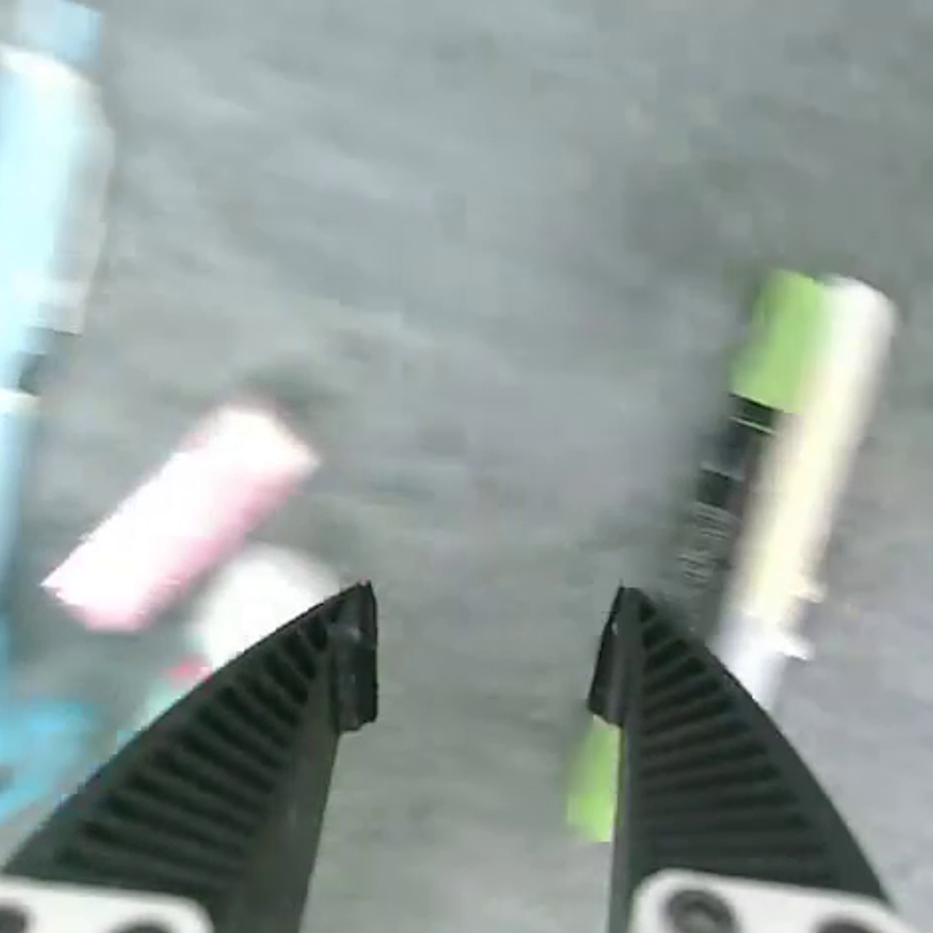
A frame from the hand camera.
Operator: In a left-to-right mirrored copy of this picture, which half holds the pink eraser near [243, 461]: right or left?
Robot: right
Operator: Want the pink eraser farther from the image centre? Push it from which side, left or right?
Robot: right
